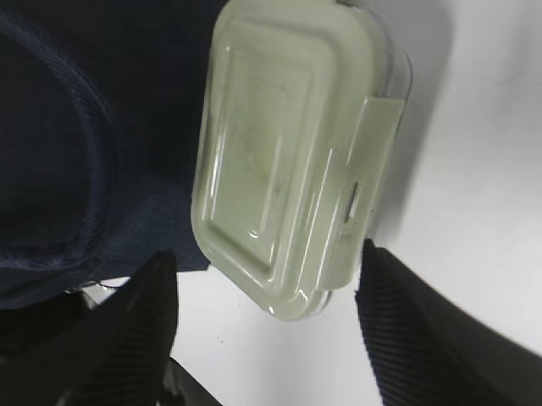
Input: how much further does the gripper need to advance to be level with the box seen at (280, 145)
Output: 7.5 centimeters
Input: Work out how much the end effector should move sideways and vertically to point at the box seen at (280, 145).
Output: 0.7 centimeters to the right, then 1.5 centimeters up
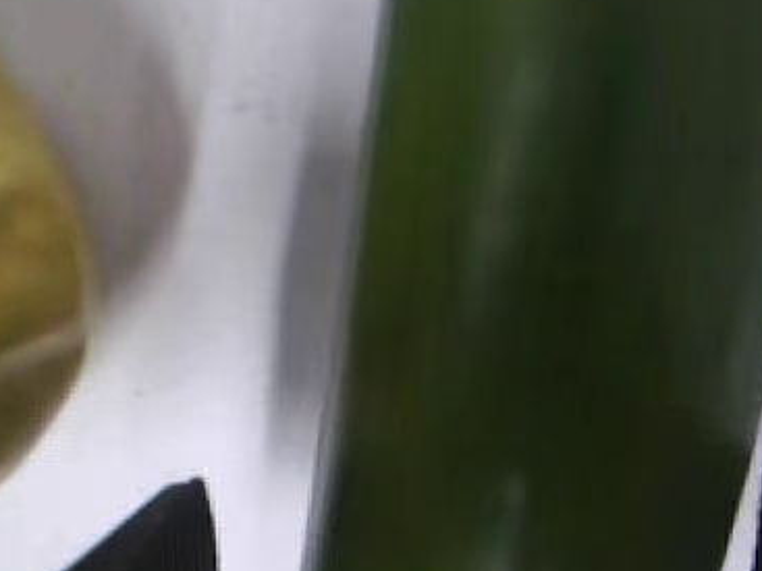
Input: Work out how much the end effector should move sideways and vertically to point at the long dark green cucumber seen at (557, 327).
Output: 0.6 centimeters to the right, then 3.4 centimeters up
